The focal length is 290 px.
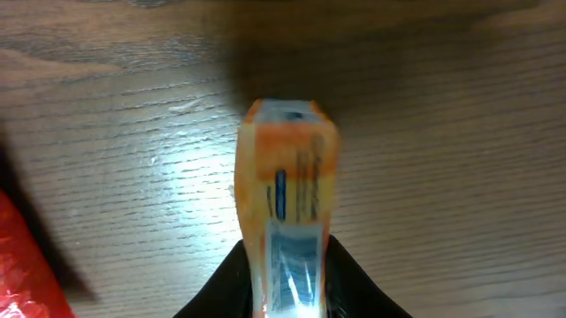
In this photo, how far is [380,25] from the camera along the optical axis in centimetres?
10.9

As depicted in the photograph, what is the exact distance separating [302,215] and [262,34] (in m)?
0.071

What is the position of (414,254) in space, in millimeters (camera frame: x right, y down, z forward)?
(75, 55, 160)

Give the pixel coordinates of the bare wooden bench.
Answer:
(460, 132)

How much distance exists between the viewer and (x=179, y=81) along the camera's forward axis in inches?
4.41

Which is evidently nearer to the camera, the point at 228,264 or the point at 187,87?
the point at 228,264

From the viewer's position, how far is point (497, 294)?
0.180 metres

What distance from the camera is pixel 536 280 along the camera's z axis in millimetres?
177

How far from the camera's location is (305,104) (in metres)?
0.117

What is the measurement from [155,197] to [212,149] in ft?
0.120

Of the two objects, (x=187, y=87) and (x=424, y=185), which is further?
(x=424, y=185)

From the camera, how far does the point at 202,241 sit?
5.71 inches

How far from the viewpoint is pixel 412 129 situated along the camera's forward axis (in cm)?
12.8

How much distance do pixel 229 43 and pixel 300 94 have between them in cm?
3.4

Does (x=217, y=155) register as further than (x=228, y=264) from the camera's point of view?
Yes

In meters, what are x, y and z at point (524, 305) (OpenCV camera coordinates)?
(0.160, 0.097, 0.186)

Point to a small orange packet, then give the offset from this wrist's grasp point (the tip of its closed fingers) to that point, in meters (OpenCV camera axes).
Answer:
(287, 203), offset (0.002, -0.023, -0.023)

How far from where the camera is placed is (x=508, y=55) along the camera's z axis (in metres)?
0.118

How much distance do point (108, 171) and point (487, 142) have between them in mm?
174
